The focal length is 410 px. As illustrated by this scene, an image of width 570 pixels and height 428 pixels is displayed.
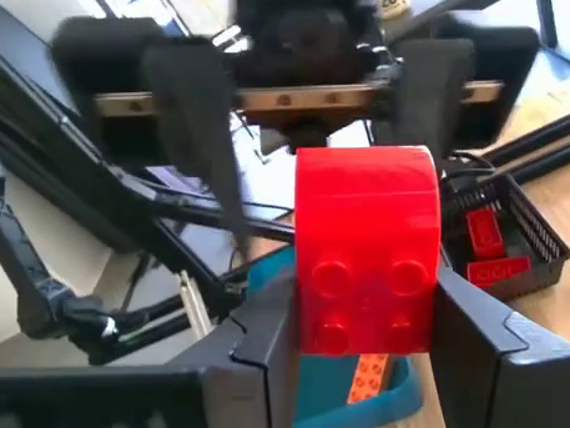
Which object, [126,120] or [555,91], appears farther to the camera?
[555,91]

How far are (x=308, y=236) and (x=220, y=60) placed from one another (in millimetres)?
89

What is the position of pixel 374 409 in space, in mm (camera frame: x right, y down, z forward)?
(81, 176, 356)

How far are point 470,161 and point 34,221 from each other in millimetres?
2908

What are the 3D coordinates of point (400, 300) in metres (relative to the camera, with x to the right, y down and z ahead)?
(0.026, 0.019, 0.089)

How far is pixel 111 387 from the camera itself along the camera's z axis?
3.6 cm

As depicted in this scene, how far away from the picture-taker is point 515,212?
47.0 cm

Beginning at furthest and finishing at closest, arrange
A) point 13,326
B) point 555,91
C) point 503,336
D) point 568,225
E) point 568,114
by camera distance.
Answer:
point 13,326, point 555,91, point 568,114, point 568,225, point 503,336

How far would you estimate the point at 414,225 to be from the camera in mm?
84

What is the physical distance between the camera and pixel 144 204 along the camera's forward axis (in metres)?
0.53

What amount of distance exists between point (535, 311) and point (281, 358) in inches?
16.12

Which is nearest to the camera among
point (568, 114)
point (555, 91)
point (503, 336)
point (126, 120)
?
point (503, 336)

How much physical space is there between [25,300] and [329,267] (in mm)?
697

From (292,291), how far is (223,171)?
73mm

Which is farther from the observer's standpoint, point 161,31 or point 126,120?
point 126,120

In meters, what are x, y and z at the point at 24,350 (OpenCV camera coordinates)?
(-1.757, 0.920, 2.875)

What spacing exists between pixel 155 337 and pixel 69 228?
8.681ft

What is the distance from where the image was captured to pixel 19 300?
2.119 feet

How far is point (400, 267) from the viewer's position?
0.283ft

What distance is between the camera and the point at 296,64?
158 mm

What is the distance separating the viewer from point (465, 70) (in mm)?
151

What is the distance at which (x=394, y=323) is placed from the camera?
0.297ft

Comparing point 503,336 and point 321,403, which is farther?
point 321,403
